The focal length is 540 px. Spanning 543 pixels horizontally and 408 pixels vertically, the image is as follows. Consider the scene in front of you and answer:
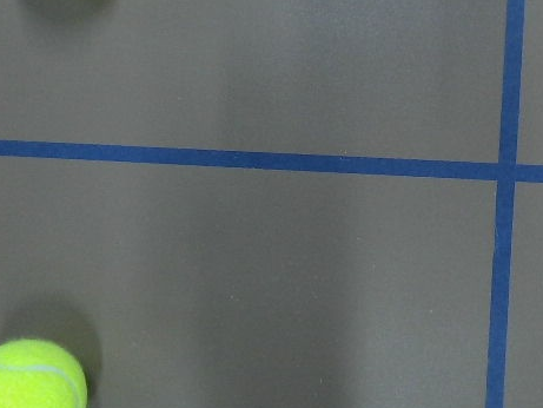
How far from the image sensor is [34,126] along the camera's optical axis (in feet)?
1.16

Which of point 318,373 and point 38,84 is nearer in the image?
point 318,373

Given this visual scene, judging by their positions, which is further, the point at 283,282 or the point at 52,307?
the point at 52,307

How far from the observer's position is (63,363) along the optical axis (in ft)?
1.04

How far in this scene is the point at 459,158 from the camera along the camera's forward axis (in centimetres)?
31.1

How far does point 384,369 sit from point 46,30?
0.30 meters

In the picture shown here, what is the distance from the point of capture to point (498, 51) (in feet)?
1.00

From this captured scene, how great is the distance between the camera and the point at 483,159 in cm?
30.9

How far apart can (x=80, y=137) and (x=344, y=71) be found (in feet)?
0.56

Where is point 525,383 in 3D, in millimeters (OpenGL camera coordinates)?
(147, -104, -310)

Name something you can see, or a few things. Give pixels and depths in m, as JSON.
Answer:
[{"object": "balls", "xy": [18, 397], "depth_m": 0.295}]

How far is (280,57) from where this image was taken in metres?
0.33

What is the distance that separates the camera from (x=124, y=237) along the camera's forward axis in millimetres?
346

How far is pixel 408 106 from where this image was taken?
12.39 inches

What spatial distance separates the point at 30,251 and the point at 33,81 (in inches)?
4.23

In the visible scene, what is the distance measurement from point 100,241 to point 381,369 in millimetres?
189

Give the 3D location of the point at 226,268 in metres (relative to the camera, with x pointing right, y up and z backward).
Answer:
(-0.027, -0.039, -0.336)
